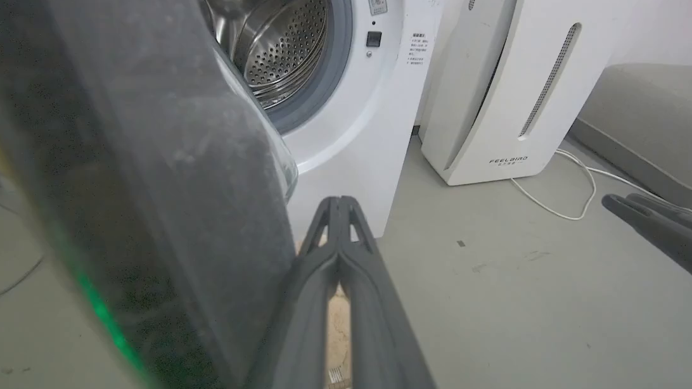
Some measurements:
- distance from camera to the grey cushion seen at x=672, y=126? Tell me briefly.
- Estimated at 101.3 cm.
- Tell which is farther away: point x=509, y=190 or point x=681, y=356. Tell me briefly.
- The more distant is point x=509, y=190.
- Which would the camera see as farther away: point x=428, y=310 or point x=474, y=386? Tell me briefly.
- Point x=428, y=310 is further.
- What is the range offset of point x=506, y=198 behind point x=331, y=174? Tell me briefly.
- 39.6 cm, approximately.
